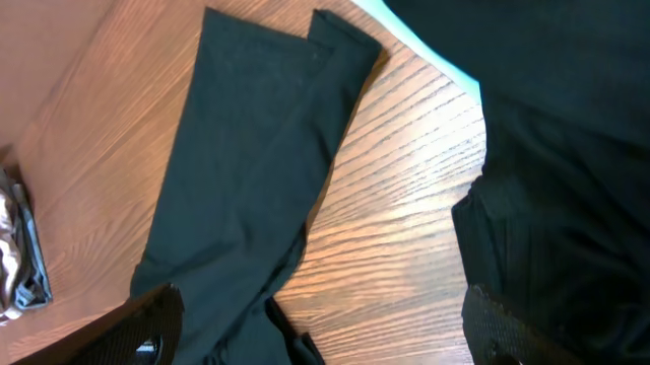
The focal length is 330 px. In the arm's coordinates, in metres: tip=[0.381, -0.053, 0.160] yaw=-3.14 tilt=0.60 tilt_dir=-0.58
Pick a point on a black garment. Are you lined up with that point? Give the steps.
Black garment: at (278, 81)
Where the gripper would land if lowered vertically: (438, 207)
Error right in the picture: about -0.146 m
Error up in the picture: about 0.102 m
Picture right, in the arm's axes = (cos(yaw), sin(yaw)) = (cos(-3.14), sin(-3.14)) = (-1.000, -0.002)
Picture up, in the arm's axes = (-sin(yaw), cos(yaw)) = (0.002, -1.000)
Move = error right * picture right + error up * picture up = -0.146 * (-1.000, -0.002) + 0.102 * (0.002, -1.000) = (0.146, -0.102) m
Target = tip + move = (0.381, -0.053) + (0.146, -0.102) = (0.527, -0.155) m
Length of the move = sqrt(0.146^2 + (-0.102)^2) = 0.178 m
Lined up (within 0.02 m)? 0.178 >= 0.02, so no
